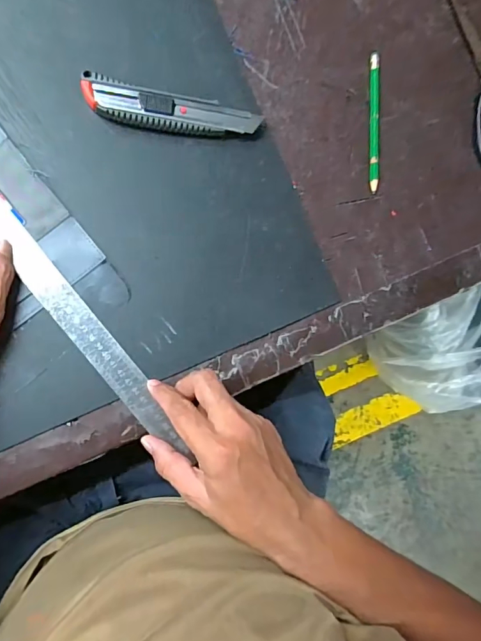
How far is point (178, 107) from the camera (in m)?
0.381
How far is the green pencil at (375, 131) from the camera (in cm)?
42.2
